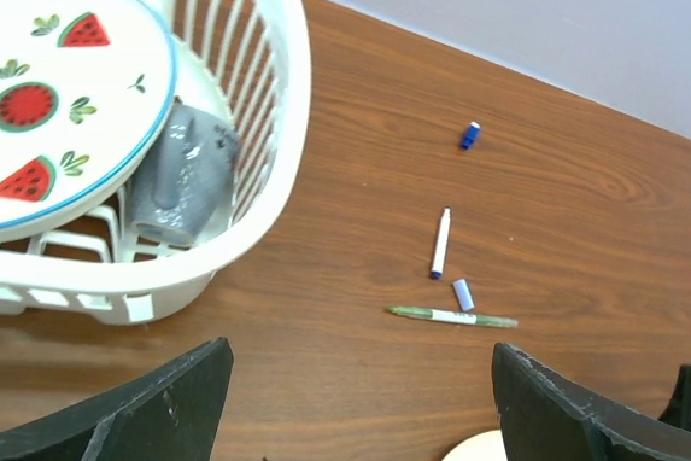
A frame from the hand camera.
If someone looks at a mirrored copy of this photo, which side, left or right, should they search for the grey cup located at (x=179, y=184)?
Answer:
Right
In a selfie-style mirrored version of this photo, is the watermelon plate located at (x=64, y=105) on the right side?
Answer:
Yes
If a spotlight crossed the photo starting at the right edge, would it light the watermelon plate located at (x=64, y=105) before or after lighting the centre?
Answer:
After
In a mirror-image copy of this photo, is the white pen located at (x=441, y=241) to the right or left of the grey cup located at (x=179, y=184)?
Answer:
Left
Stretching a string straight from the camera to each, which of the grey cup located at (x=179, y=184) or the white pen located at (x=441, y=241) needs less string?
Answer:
The grey cup
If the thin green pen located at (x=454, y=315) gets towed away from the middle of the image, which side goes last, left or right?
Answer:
Left
